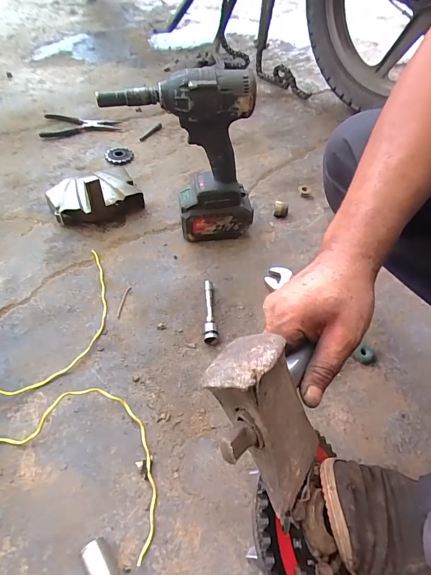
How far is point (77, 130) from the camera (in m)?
0.867
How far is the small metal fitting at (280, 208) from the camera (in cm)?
68.5
